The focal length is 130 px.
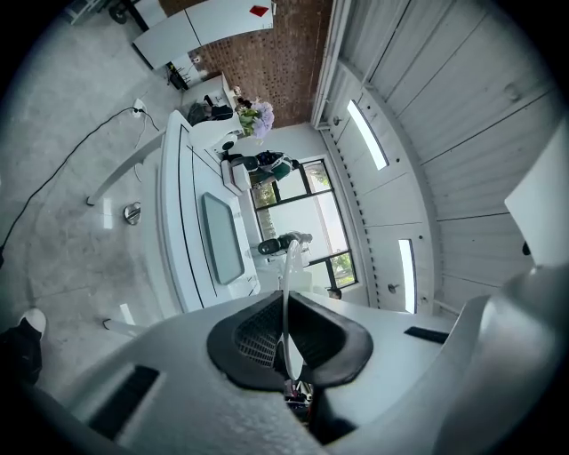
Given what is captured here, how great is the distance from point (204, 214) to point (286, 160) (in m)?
2.154

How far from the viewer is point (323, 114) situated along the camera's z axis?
10.268 feet

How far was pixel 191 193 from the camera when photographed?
1.270 ft

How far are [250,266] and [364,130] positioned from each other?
2336mm

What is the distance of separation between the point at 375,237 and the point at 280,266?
2.214 metres

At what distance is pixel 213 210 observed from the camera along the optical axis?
0.520 m

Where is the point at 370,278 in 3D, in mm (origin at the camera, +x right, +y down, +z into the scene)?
(2214, 1360, 2963)

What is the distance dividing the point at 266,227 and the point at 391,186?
9.438ft

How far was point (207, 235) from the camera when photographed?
1.374 ft

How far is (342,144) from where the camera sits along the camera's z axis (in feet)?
9.455

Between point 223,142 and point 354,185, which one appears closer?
point 223,142

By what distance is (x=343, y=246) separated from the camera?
11.212 ft

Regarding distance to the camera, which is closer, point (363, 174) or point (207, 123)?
point (207, 123)

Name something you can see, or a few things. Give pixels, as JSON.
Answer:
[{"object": "plate", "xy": [290, 261]}]

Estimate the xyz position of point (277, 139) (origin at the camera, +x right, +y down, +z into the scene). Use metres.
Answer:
(-0.169, -2.411, 3.339)

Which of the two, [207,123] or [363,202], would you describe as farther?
[363,202]

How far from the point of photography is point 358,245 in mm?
3121

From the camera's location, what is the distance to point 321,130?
10.725 feet
